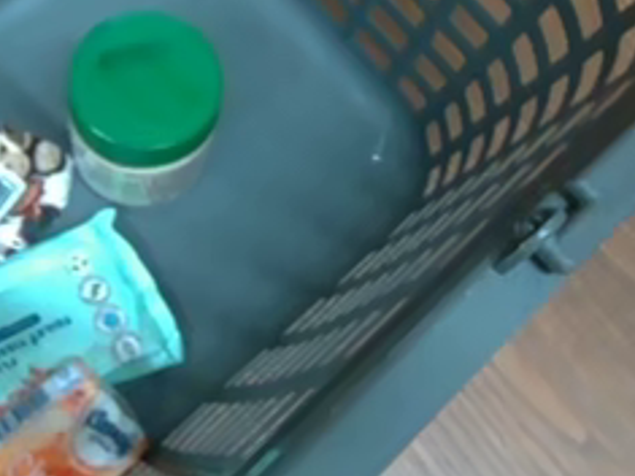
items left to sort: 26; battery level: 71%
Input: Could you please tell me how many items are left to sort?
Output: There are 26 items left to sort.
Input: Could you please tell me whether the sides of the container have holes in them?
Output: Yes, the sides have rows of holes.
Input: Distance of point (x=612, y=342) from camera < 10in? Write 1 for yes and 0 for no.
Output: 0
Input: The green-lidded jar at (x=141, y=85): less than 6.9in from camera? Write 1 for yes and 0 for no.
Output: 0
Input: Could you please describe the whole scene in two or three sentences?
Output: A dark grey plastic basket with slotted sides holds a jar with a green lid, a light teal packet, an orange package and another partly visible printed package. The items are gathered towards the left, leaving much of the basket's floor empty. A wooden-looking surface is visible outside the basket.
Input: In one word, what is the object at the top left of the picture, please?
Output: Jar
Input: Distance of point (x=352, y=231) relative to the green-lidded jar at (x=141, y=85)? (in inches) Number only.
Output: 5.7
Input: Does point (x=539, y=239) or point (x=490, y=463) sit farther from the camera?
Output: point (x=490, y=463)
